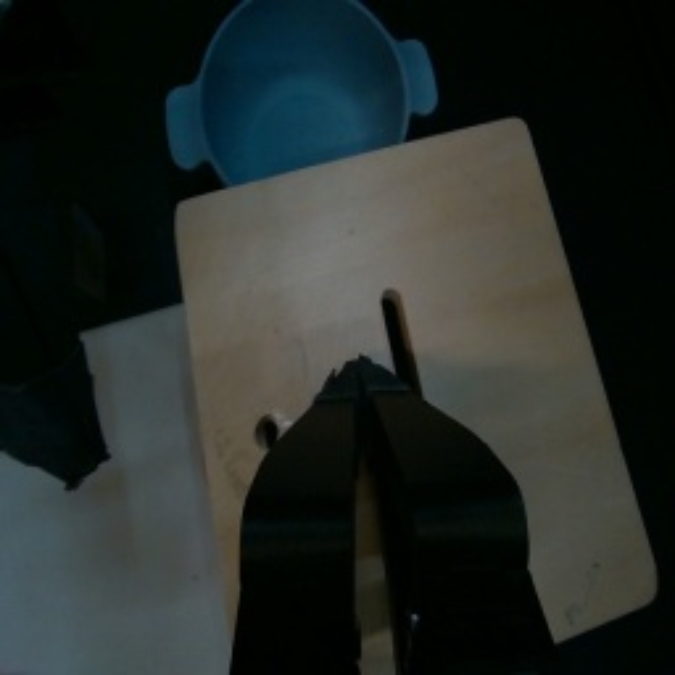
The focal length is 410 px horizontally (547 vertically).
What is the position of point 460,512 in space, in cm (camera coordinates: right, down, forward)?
(2.1, 2.3, 7.2)

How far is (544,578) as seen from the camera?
0.133 m

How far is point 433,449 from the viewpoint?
0.276 feet

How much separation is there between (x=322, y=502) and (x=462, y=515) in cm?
2.4

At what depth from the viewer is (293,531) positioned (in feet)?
0.233

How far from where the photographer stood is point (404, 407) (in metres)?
0.101

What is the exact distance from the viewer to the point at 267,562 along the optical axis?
0.233 ft

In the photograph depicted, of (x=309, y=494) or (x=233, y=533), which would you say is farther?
(x=233, y=533)

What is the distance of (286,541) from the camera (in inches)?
2.79

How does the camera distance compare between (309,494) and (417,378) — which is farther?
(417,378)

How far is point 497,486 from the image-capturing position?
7.4 centimetres

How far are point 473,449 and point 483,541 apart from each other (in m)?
0.015

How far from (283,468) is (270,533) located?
12 mm

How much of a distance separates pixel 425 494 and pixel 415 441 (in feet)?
0.047

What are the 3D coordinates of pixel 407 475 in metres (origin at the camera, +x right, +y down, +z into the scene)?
(0.013, 0.020, 0.079)

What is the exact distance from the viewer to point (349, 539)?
7.1cm
